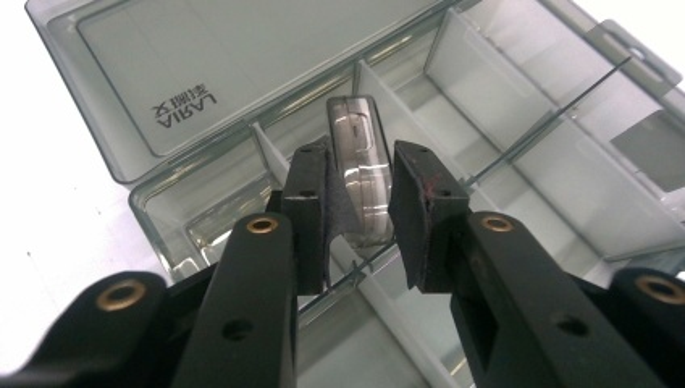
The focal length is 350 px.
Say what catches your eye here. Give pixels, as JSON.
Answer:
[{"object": "box", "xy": [160, 65]}]

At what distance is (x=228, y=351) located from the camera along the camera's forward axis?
5.2cm

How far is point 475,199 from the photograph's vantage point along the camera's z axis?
0.254 meters
